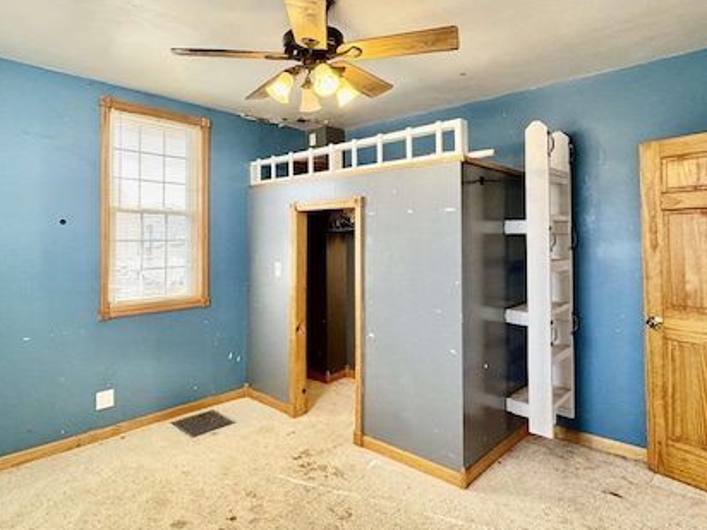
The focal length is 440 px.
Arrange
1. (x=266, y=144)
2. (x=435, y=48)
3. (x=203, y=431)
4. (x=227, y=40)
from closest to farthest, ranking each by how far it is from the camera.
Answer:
1. (x=435, y=48)
2. (x=227, y=40)
3. (x=203, y=431)
4. (x=266, y=144)

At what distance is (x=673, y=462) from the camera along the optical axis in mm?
3119

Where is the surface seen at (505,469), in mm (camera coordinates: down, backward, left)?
(1315, -3181, -958)

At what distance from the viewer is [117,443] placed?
317cm

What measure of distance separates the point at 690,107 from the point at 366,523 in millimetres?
3265

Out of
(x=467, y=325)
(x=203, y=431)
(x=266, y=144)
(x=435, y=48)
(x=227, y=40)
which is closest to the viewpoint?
(x=435, y=48)

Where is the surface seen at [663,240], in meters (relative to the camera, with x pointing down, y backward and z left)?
(-0.18, -3.04, -1.91)

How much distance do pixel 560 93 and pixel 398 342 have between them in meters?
2.31

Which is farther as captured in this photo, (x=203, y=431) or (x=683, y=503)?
(x=203, y=431)

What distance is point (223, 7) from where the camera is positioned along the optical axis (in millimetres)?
2096

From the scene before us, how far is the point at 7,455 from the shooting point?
273 cm

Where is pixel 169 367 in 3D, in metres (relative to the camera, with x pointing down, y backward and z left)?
(0.86, -3.62, 1.59)

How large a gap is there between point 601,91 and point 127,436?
4390 mm

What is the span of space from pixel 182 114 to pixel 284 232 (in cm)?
137

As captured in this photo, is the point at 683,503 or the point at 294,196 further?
the point at 294,196

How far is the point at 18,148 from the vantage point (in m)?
2.65

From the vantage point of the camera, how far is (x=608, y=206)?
3427 mm

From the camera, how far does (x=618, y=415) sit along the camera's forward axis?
3490 millimetres

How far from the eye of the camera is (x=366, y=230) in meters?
3.28

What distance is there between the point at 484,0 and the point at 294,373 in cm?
302

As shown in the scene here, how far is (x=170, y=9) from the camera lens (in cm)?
208

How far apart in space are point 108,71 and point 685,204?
154 inches

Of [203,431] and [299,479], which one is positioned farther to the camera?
[203,431]
